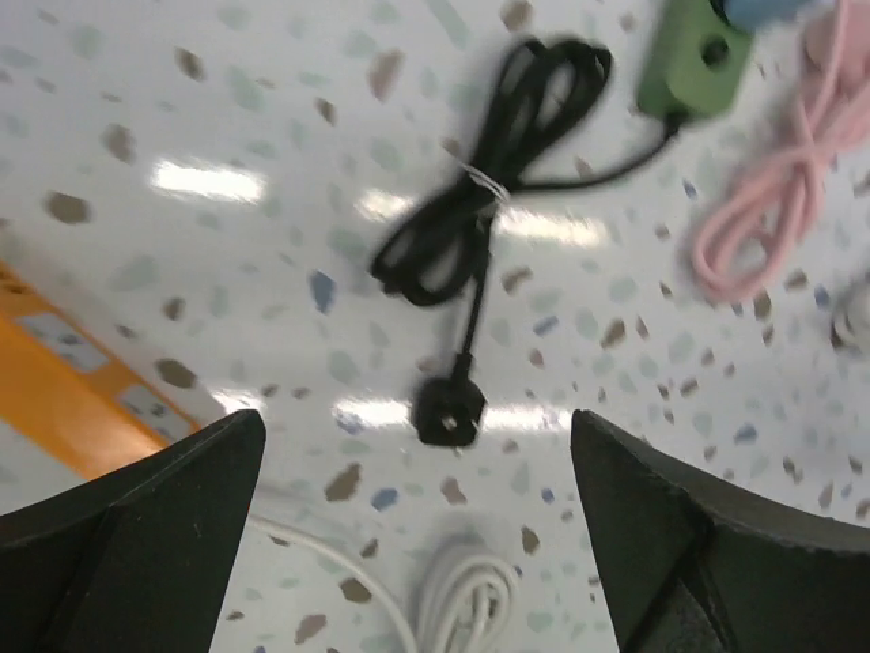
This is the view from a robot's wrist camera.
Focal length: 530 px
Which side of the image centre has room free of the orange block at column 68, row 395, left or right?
right
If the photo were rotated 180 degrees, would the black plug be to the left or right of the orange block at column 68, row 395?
left
